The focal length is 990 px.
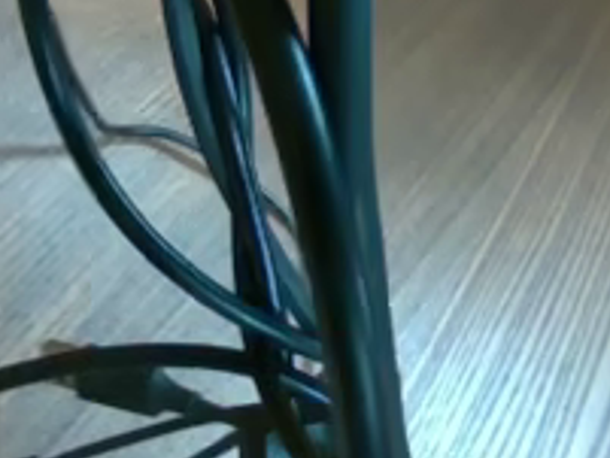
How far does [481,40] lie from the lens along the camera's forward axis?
1.635ft

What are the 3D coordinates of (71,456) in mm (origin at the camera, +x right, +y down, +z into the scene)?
(-67, 65, 295)

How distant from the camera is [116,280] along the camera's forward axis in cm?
32.0

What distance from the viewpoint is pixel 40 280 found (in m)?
0.301

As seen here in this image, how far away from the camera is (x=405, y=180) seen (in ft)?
1.413

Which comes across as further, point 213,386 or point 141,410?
point 213,386

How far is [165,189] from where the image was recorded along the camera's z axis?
341 mm

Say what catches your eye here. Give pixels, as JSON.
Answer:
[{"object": "cables", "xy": [335, 83]}]

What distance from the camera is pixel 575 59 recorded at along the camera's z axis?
1.858 feet

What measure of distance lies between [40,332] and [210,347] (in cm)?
5.5

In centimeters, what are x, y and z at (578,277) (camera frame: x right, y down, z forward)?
(14.5, 2.6, 51.4)

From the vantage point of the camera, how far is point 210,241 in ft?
1.145

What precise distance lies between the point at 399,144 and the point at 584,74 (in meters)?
0.193

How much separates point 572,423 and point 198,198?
23.6 centimetres

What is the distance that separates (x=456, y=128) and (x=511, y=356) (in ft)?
0.361

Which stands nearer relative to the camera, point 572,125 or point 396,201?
point 396,201

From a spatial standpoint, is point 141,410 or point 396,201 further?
point 396,201

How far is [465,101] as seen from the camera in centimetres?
47.7
